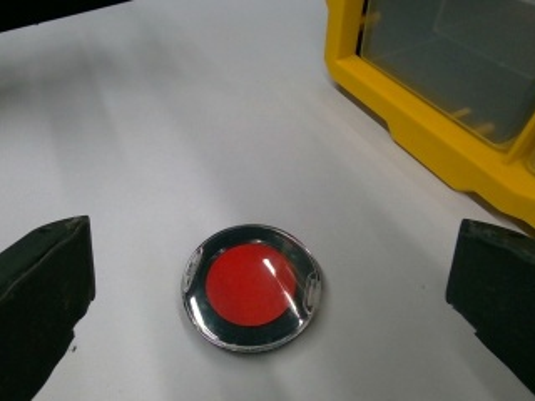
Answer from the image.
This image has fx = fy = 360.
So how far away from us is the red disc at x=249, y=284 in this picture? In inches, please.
6.4 in.
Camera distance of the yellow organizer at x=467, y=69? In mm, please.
179 mm.
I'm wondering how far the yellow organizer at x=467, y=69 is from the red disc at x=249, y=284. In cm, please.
15.1 cm.
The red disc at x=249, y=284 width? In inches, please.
1.6 in.
